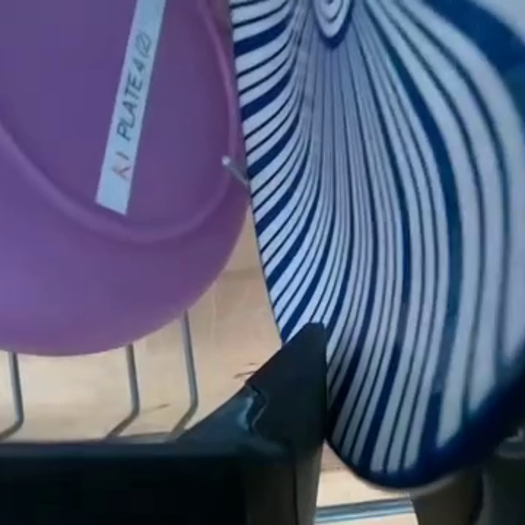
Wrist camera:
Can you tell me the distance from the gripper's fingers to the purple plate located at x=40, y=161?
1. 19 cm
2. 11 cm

2.

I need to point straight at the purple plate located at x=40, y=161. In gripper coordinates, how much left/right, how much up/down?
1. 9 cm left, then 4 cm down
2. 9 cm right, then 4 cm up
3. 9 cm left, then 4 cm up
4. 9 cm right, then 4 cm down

3.

